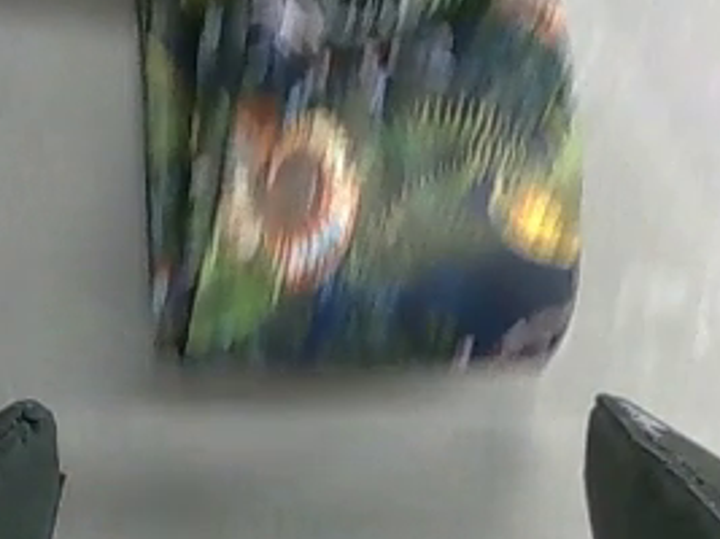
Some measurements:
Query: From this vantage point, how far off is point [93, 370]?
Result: roughly 0.166 metres
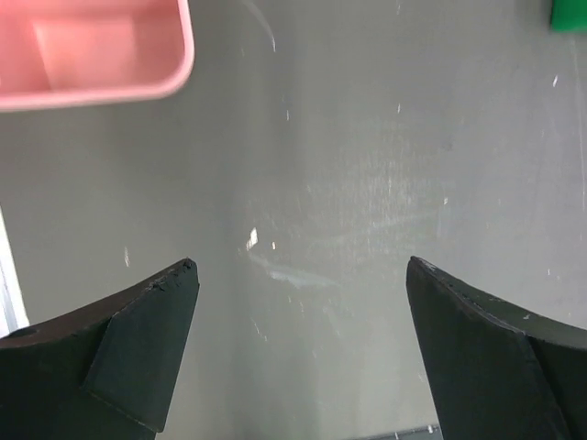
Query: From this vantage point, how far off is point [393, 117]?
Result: roughly 0.333 metres
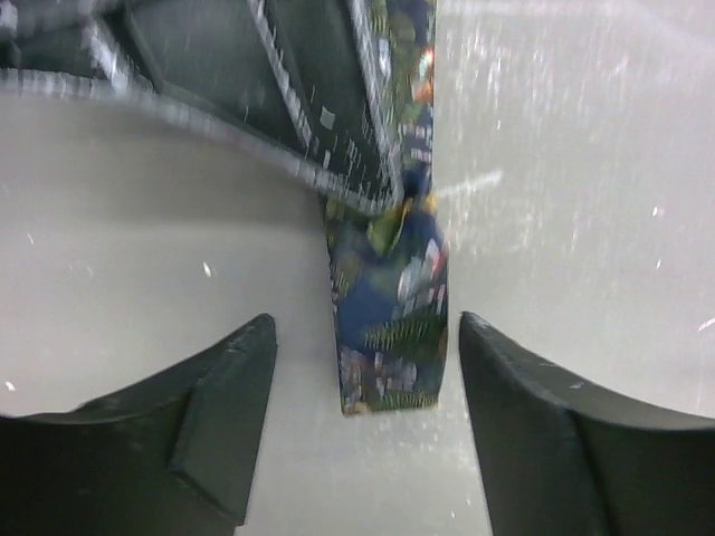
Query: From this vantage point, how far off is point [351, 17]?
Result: roughly 0.112 metres
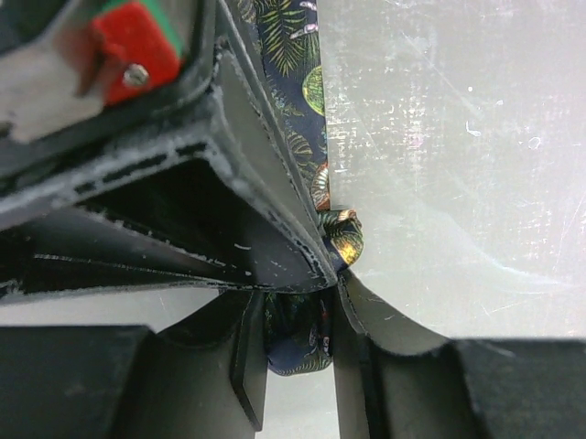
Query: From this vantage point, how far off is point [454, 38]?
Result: roughly 0.130 metres
